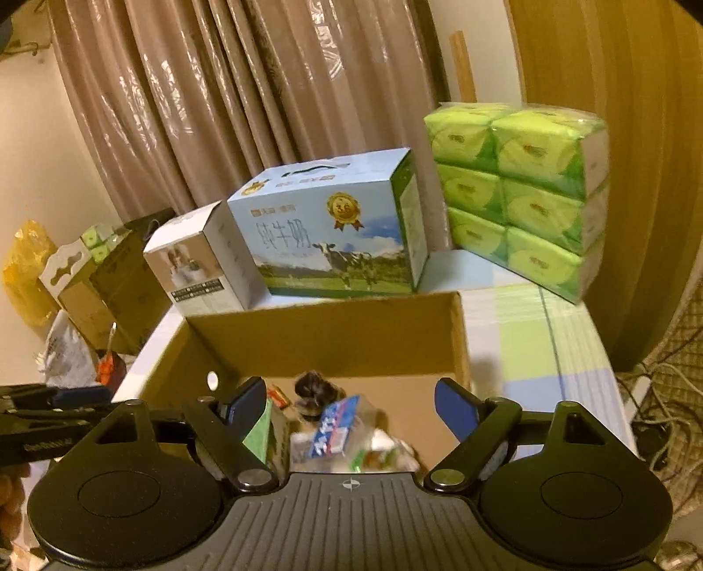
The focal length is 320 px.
Operator: Distance of the spot at x=414, y=377 from the lens in mm? Answer in a sentence.
Robot: Measured from the camera, the spot at x=414, y=377 is 387 mm away.
Operator: Give me the depth of the spot at x=269, y=196. Use mm. Answer in a sentence.
Robot: From where the picture was taken, the spot at x=269, y=196 is about 444 mm away.
Operator: What's the distance to the spot at x=286, y=443 from the camera position in mm? Answer in a sentence.
Robot: The range from the camera to the spot at x=286, y=443 is 354 mm.
Operator: The spot at x=192, y=260 and the spot at x=273, y=110: which one is nearer to the camera? Answer in a sentence.
Robot: Comparing the spot at x=192, y=260 with the spot at x=273, y=110, the nearer to the camera is the spot at x=192, y=260.
Operator: 1900 mm: is the spot at x=197, y=65 farther than that from the camera?
Robot: Nope.
Operator: Can you measure the spot at x=286, y=443 to the spot at x=414, y=377 in mm? Reply in plain English.
Robot: Straight-line distance, the spot at x=286, y=443 to the spot at x=414, y=377: 172 mm.
Operator: i need the depth for the spot at x=345, y=74
Use mm. Answer in a sentence.
Robot: The spot at x=345, y=74 lies at roughly 995 mm from the camera.
